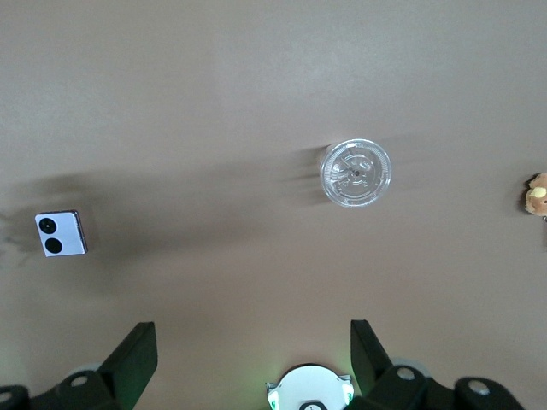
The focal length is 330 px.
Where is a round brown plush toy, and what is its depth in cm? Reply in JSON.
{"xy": [532, 202], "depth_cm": 59.6}
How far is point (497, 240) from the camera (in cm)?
63.6
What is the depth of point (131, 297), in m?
0.668
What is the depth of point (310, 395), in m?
0.651
